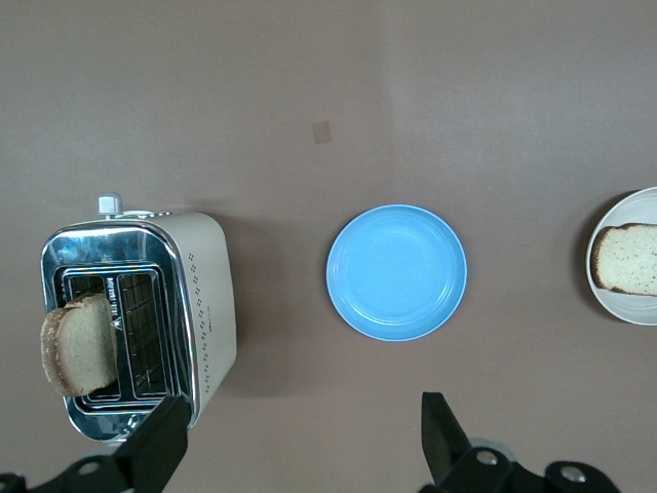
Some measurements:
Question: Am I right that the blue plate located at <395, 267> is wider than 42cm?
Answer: No

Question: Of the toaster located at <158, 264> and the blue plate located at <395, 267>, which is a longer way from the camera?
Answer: The blue plate

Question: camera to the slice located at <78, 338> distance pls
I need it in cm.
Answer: Roughly 39.7cm

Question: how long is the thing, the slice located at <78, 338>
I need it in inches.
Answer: Roughly 3.8in

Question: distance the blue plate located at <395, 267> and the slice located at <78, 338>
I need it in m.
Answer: Roughly 0.398m

